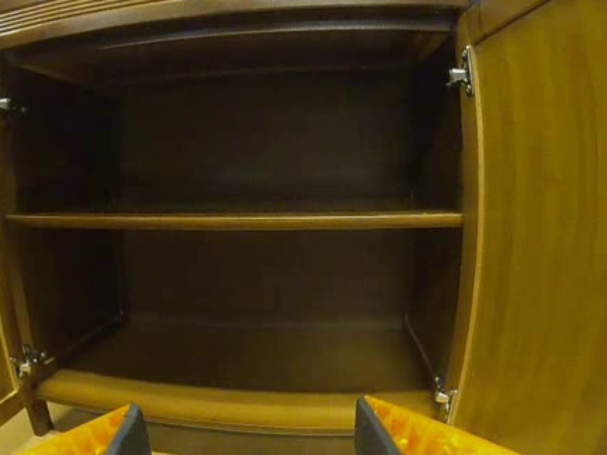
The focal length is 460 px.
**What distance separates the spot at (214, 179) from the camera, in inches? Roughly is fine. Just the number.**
33

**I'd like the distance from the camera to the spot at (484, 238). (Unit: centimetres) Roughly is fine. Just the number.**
41

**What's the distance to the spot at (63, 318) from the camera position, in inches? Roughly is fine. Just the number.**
25

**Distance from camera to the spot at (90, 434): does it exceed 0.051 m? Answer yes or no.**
Yes.

